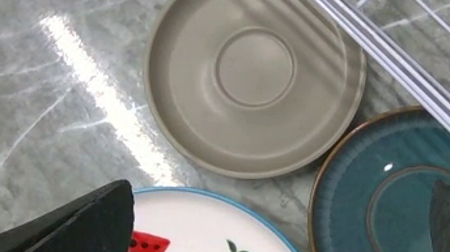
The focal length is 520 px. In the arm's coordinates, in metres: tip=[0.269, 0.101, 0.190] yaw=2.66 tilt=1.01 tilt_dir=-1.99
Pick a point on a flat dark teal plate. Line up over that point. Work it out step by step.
Flat dark teal plate: pixel (417, 225)
Spot straight below the gripper: (318, 196)
Error right in the image ≈ 0.061 m
Error up in the image ≈ -0.017 m
Image right, in the arm's axes = (cos(yaw), sin(yaw)) = (cos(2.66), sin(2.66)) = (-0.886, 0.463)
Image up, in the arm's axes = (-sin(yaw), cos(yaw)) = (-0.463, -0.886)
Move = error right × image right + error up × image up = 0.061 × (-0.886, 0.463) + (-0.017) × (-0.463, -0.886) = (-0.046, 0.043) m
Target = tip + move = (0.269, 0.101) + (-0.046, 0.043) = (0.223, 0.144) m
Length of the move = √((-0.046)² + 0.043²) = 0.063 m
Already lined up (within 0.02 m)? 0.063 ≥ 0.02, so no
